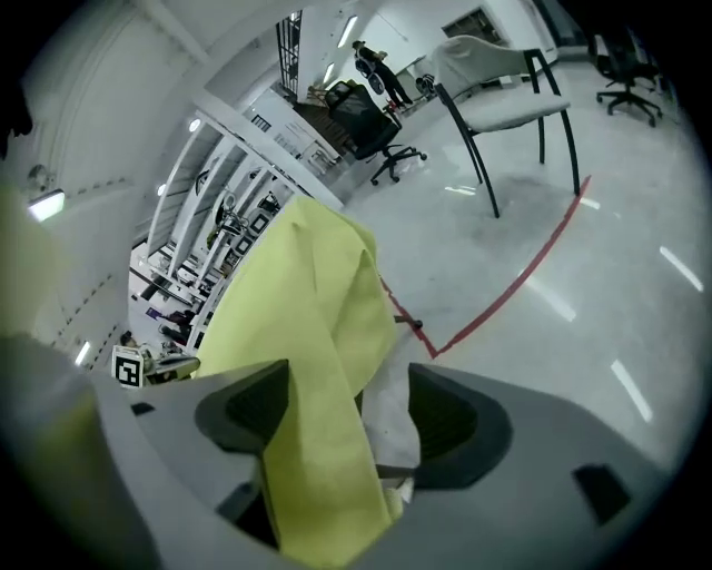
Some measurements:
Euclidean distance the spot at (438, 188) to the spot at (480, 253) (metres):
0.68
depth of the spot at (432, 149) (metres):
1.37
depth of the spot at (213, 174) (metres):
1.24
the spot at (457, 249) depth (from camera) (metres):
0.72
the spot at (438, 188) depth estimate (metres):
1.02
